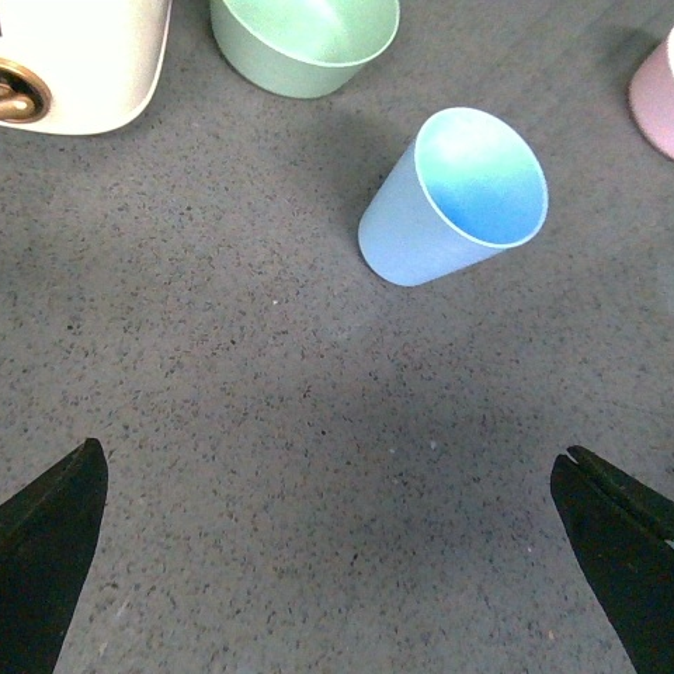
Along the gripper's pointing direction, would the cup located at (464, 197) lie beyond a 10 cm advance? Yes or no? Yes
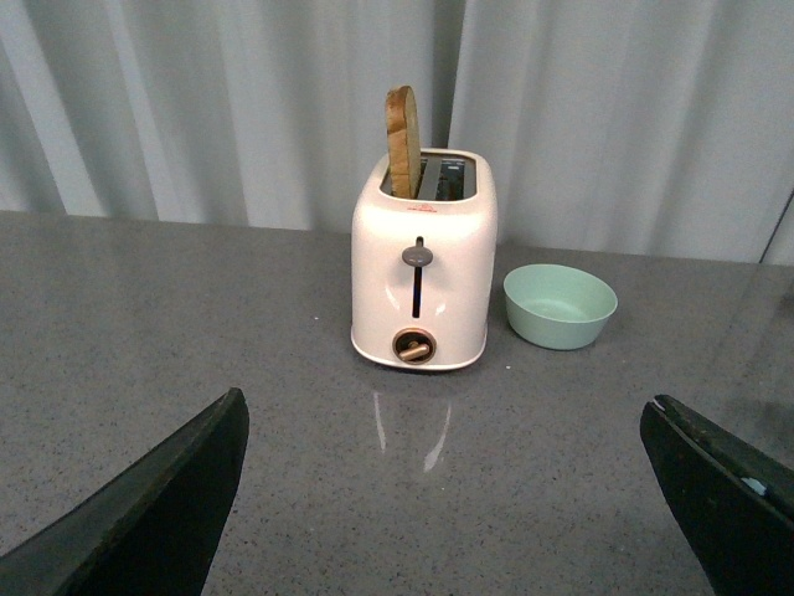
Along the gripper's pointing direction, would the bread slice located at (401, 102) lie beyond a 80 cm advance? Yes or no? No
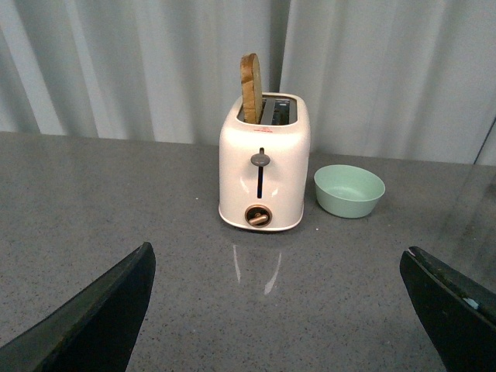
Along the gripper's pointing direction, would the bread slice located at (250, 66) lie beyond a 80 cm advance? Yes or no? No
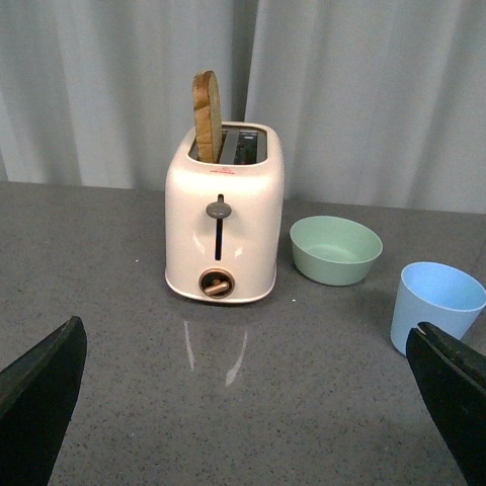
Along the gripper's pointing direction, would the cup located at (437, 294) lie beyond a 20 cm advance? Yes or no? Yes
